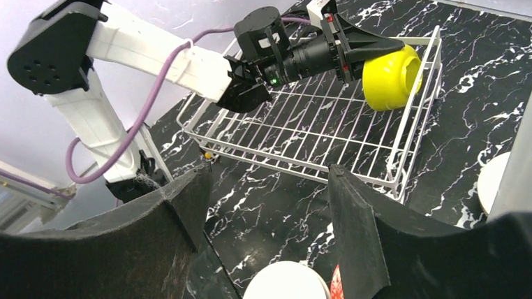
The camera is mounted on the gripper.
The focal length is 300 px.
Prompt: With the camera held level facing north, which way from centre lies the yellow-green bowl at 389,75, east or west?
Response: east

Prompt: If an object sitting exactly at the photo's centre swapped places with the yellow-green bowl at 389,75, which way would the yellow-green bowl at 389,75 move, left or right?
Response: left

